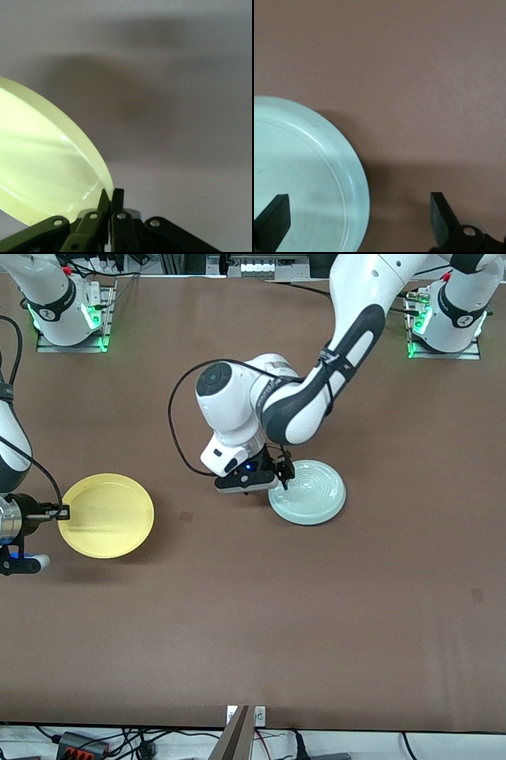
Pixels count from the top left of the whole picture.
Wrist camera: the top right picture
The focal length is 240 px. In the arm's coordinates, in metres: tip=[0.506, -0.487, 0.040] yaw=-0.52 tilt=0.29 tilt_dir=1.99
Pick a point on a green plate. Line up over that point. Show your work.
Green plate: at (264, 167)
Spot straight below the gripper: (377, 181)
Error right in the picture ≈ -0.085 m
Error up in the picture ≈ 0.017 m
Picture right, in the arm's axes = (cos(yaw), sin(yaw)) = (cos(-0.52), sin(-0.52)) = (0.868, -0.497)
Picture up, in the arm's axes = (-sin(yaw), cos(yaw)) = (0.497, 0.868)
Move = error right * picture right + error up * picture up = -0.085 * (0.868, -0.497) + 0.017 * (0.497, 0.868) = (-0.065, 0.057) m
New position = tip + move = (0.506, -0.487) + (-0.065, 0.057) = (0.441, -0.430) m
Distance to move = sqrt((-0.065)^2 + 0.057^2) = 0.086 m
Lined up to begin with (within 0.02 m)? 0.086 >= 0.02, so no
